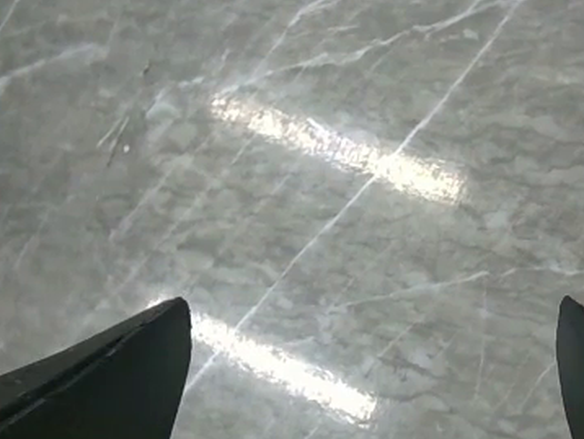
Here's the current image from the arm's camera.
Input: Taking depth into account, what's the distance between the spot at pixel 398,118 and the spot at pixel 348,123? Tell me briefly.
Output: They're about 3.1 centimeters apart.
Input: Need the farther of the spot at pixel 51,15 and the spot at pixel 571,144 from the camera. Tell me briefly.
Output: The spot at pixel 51,15, I'd say.
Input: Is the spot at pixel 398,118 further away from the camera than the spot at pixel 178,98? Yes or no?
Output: No.
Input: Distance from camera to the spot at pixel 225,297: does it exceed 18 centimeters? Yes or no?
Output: Yes.
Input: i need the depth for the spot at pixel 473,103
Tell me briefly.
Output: 34.7 centimeters, roughly.
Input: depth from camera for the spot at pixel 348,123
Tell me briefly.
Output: 37.7 centimeters, roughly.
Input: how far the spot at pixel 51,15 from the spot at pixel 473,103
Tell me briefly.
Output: The distance is about 30.7 centimeters.
